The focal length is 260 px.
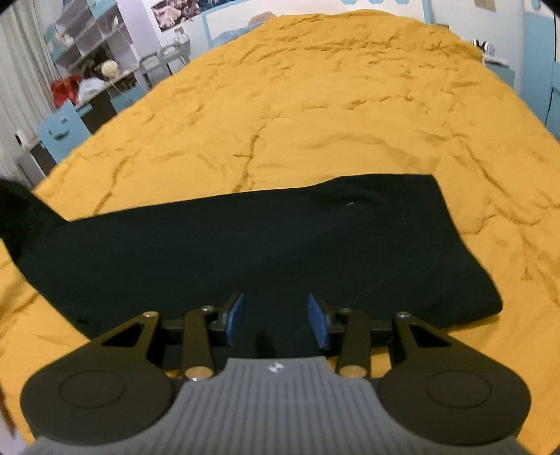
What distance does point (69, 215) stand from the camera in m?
0.47

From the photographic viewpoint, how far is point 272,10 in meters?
1.26

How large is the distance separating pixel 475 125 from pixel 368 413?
0.50 meters

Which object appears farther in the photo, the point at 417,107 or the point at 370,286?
the point at 417,107

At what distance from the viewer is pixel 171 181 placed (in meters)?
0.43

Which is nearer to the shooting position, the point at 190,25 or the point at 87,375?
the point at 87,375

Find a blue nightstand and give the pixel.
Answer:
[501, 67]

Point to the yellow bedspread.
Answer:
(315,105)

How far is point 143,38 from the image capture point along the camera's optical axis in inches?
57.63

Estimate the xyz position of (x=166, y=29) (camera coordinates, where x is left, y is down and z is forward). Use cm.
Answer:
(89.6, -169.1, 151.2)

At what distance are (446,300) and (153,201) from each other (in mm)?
418

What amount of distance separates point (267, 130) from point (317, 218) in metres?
0.27

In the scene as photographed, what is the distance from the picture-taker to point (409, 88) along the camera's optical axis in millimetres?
470

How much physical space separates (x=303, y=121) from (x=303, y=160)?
0.438 feet

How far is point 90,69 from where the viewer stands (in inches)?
72.52

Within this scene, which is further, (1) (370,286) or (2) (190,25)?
(2) (190,25)

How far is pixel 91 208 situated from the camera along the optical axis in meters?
0.46

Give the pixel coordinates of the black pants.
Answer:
(245, 245)

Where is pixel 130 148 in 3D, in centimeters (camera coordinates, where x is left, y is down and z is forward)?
(40.2, -24.1, 61.5)

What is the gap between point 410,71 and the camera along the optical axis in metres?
0.56
